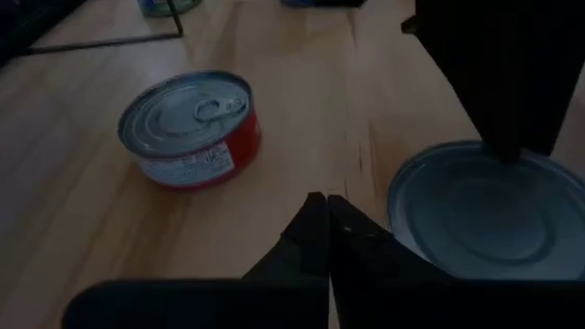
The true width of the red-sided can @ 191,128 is 8 cm.
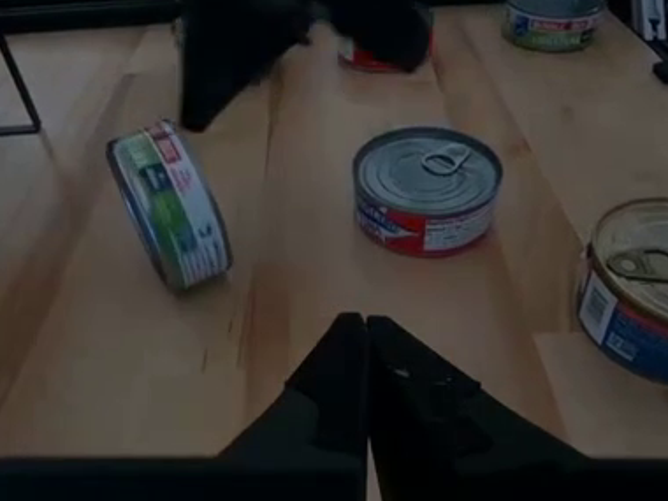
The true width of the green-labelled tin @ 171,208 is 4 cm.
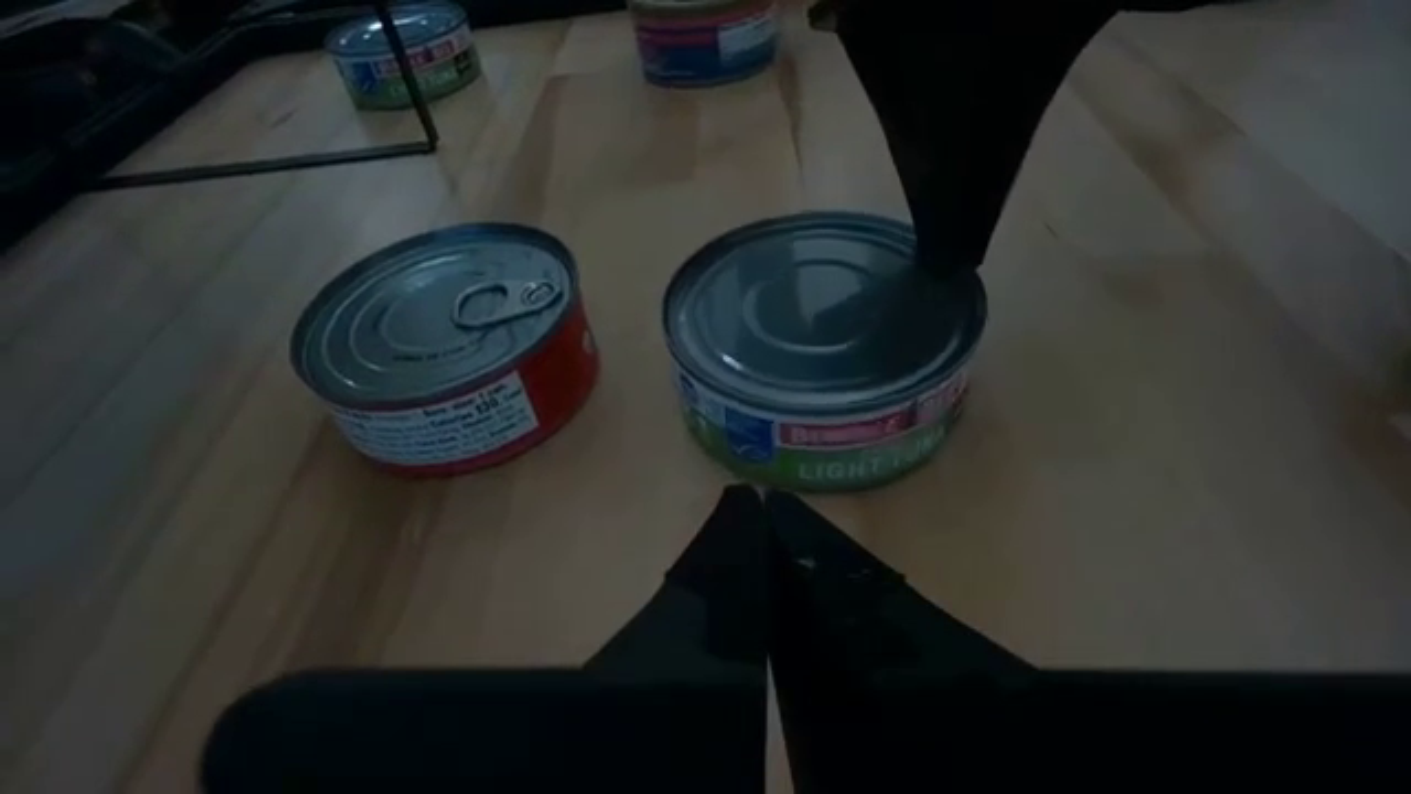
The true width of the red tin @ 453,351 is 8 cm.
